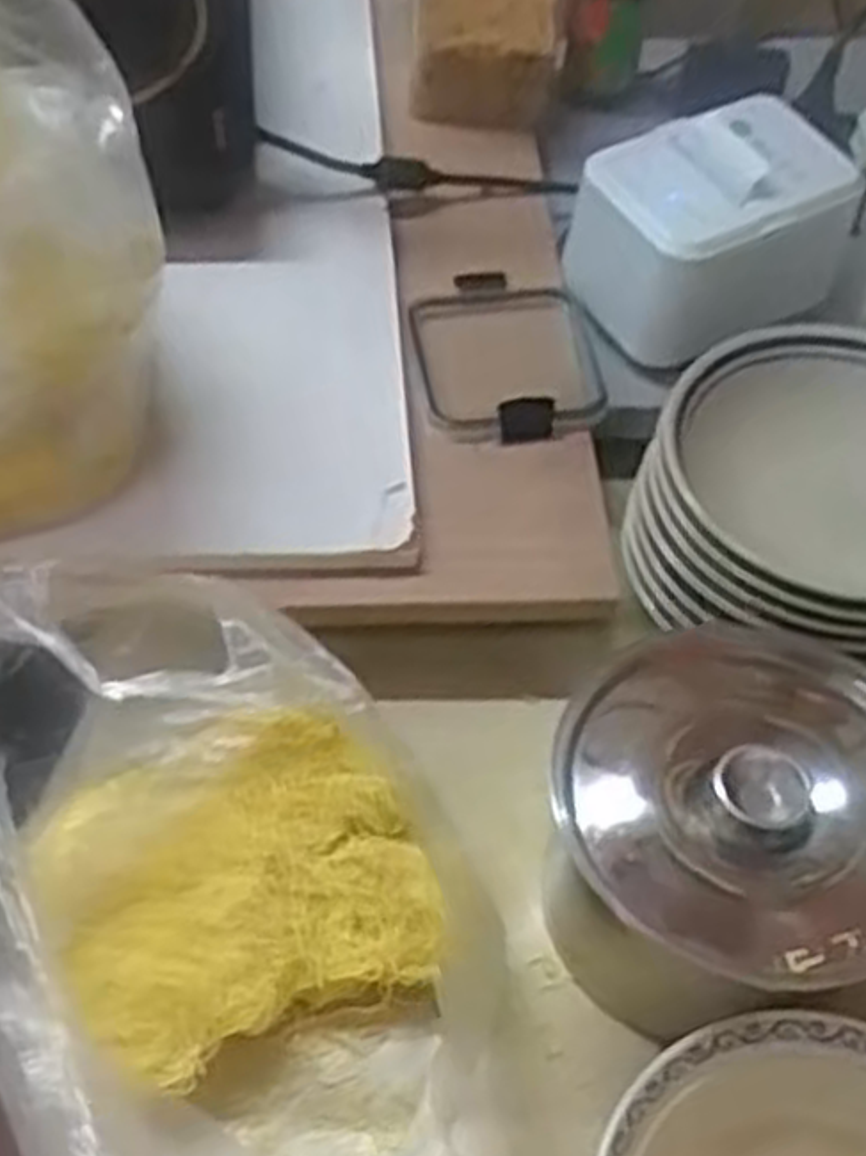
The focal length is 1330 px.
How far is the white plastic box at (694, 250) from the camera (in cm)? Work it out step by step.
Endpoints: (567, 290), (855, 164)
Physical span ≈ 18.7 cm
Apparent span = √((855 − 567)² + (290 − 164)²) = 314 px
Distance from the camera = focal length × physical span / apparent span = 1330 × 18.7 / 314 = 79.2 cm
